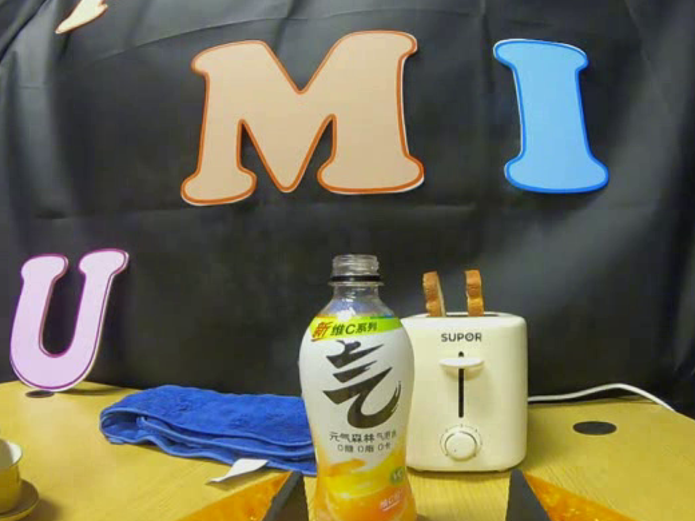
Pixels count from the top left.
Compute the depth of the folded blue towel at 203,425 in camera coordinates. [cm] 44 cm
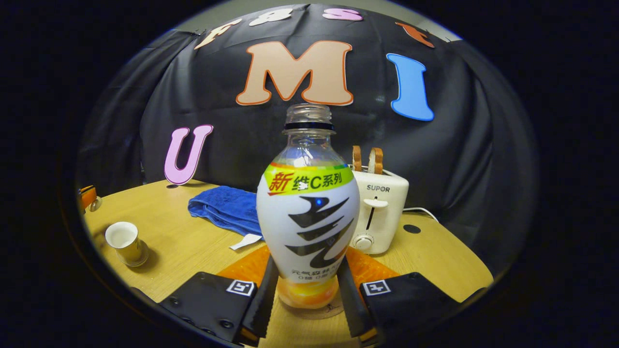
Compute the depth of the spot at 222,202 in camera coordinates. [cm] 36 cm
